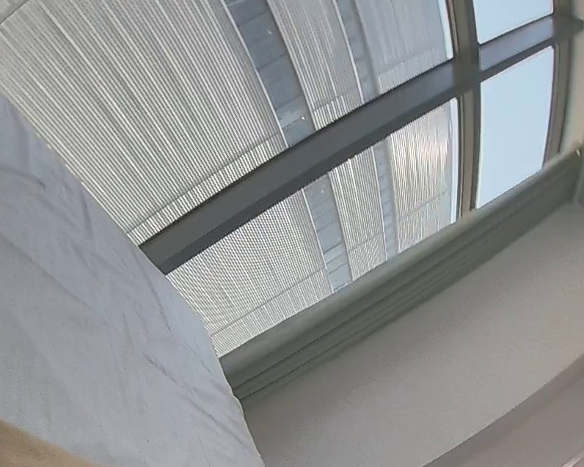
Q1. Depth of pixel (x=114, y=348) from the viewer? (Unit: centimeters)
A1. Depth: 49.8 centimeters.

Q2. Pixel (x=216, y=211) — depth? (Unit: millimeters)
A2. It's roughly 1486 millimeters from the lens.

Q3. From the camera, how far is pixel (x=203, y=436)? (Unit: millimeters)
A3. Roughly 660 millimeters.

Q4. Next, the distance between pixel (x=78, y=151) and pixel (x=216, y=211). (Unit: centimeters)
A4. They're about 56.3 centimeters apart.

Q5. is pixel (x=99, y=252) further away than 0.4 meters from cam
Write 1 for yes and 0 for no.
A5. 1

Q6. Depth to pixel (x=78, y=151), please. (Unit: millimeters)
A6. It's about 1097 millimeters away.

